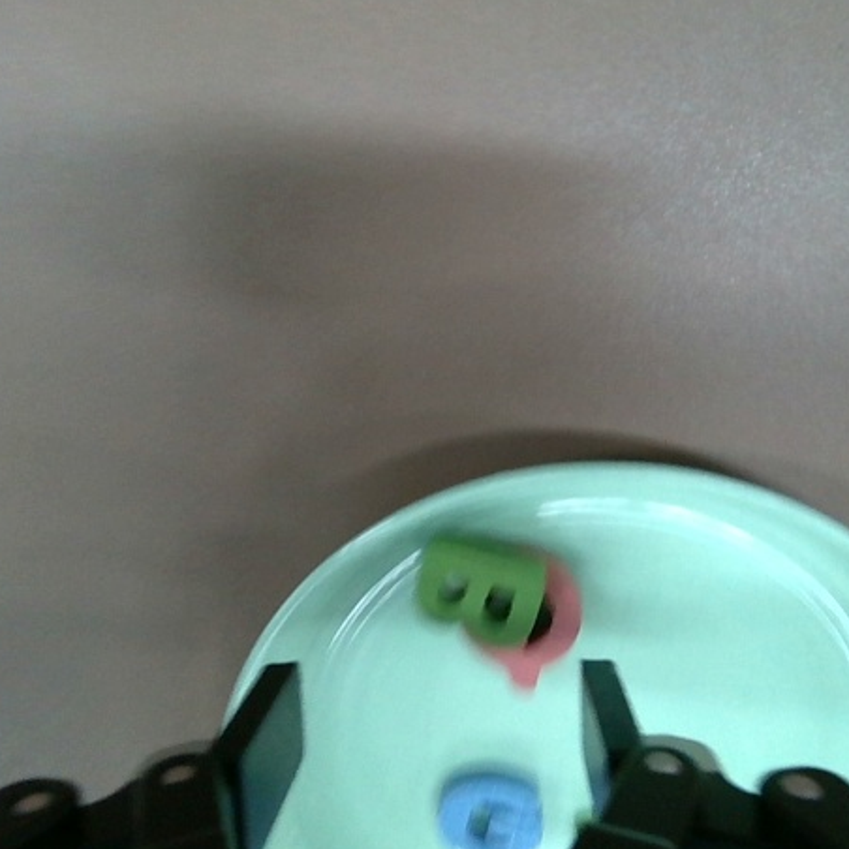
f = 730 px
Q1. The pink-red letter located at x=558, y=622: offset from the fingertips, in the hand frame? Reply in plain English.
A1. 1.2 inches to the right, 0.2 inches up and 1.1 inches forward in the hand's frame.

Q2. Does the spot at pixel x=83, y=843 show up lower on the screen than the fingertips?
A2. Yes.

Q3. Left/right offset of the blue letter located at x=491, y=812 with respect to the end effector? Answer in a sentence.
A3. I'd say 0.5 inches to the right.

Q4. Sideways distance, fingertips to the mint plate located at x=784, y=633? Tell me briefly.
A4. Estimate: 3.6 inches to the right.

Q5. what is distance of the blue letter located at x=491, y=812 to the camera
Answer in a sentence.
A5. I'd say 8.4 inches.

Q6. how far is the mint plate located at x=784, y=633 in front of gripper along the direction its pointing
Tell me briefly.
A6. The mint plate located at x=784, y=633: 1.2 inches.

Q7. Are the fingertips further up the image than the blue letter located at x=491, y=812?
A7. Yes.

